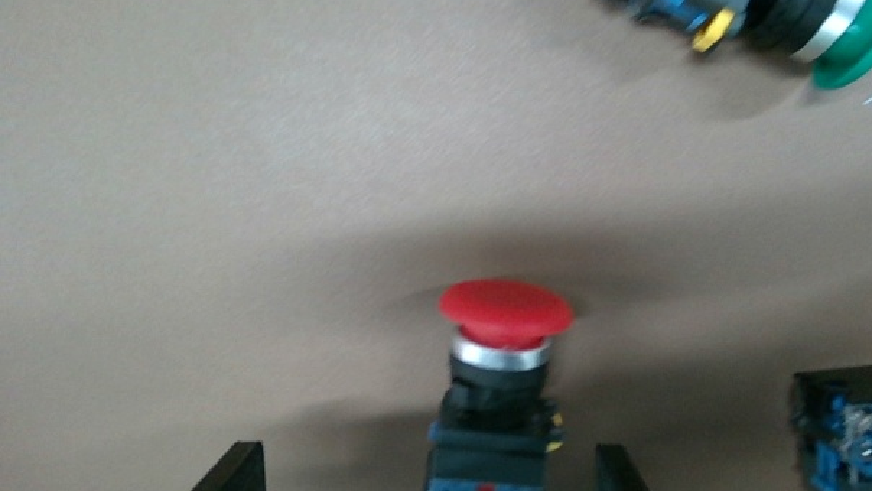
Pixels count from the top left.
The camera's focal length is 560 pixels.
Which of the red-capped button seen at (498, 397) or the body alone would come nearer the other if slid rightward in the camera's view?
the red-capped button

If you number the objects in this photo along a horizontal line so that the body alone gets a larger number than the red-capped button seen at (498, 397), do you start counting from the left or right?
left

